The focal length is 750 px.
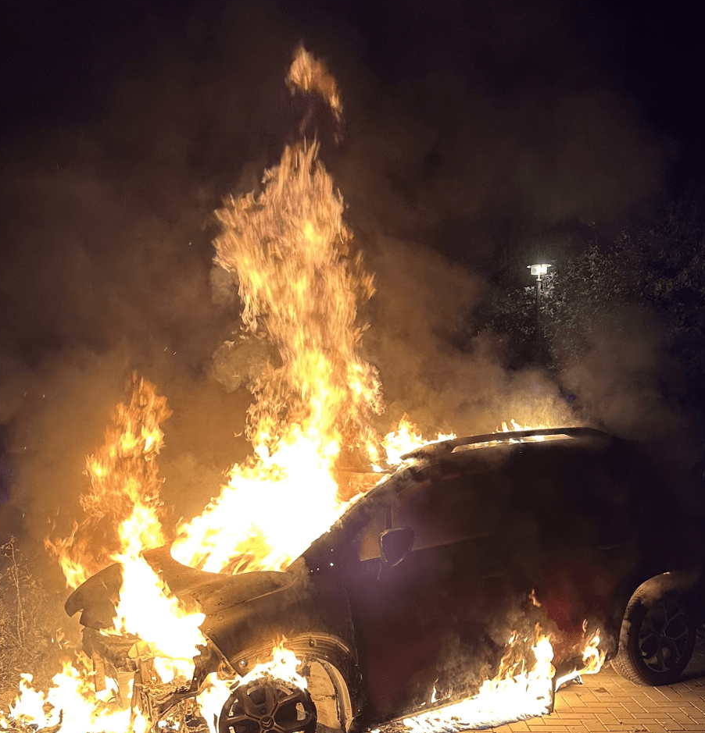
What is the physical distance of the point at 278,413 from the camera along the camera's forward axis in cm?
862

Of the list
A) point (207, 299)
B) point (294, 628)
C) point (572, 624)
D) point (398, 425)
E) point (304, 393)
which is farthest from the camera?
point (207, 299)

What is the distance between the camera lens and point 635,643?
613cm

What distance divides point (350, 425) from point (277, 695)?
4.09m

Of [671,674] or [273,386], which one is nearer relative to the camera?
[671,674]

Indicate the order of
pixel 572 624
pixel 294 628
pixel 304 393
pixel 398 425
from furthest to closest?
pixel 398 425 > pixel 304 393 > pixel 572 624 > pixel 294 628

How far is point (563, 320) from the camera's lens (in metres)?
13.1

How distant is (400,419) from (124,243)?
4.68 meters

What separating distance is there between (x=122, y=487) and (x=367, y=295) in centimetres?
454

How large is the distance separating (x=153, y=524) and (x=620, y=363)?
308 inches

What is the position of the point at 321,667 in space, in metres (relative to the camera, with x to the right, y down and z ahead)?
(-0.22, 2.11, 5.18)

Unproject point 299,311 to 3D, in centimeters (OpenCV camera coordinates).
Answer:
(-62, -65, 888)

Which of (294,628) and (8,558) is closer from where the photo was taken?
(294,628)

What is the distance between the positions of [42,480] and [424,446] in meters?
7.14

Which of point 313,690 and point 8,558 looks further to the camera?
point 8,558

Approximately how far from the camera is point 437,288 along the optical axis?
12.2m

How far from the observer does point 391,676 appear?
16.1 ft

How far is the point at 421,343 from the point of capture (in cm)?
1185

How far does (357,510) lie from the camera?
17.0ft

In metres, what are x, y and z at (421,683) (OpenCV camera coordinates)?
(0.47, 2.15, 5.02)

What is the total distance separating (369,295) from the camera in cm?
1072

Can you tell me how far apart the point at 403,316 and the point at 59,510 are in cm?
578

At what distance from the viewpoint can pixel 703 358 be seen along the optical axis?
36.0ft
